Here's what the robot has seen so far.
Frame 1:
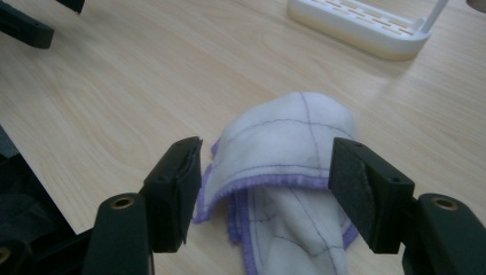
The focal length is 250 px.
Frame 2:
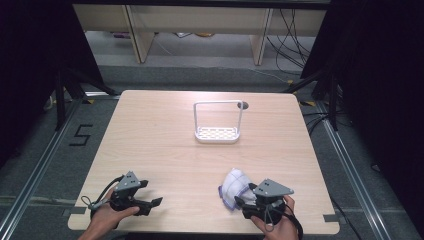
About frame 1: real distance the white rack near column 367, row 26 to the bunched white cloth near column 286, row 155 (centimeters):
20
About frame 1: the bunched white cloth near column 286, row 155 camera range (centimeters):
14
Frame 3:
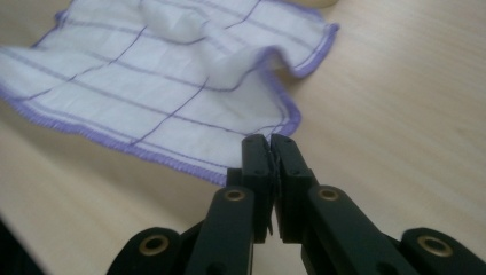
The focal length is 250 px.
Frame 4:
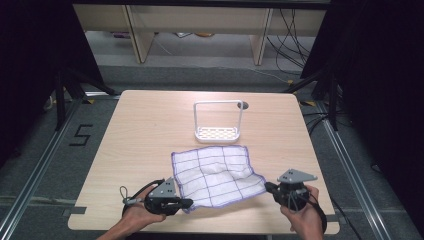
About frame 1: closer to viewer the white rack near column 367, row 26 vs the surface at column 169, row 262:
surface at column 169, row 262
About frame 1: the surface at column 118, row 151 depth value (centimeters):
20
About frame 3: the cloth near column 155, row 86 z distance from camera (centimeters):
21
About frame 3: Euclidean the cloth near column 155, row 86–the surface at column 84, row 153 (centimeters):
8
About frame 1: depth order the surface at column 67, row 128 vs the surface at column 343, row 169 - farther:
surface at column 67, row 128
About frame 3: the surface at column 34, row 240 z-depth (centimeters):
16
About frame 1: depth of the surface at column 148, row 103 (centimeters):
23
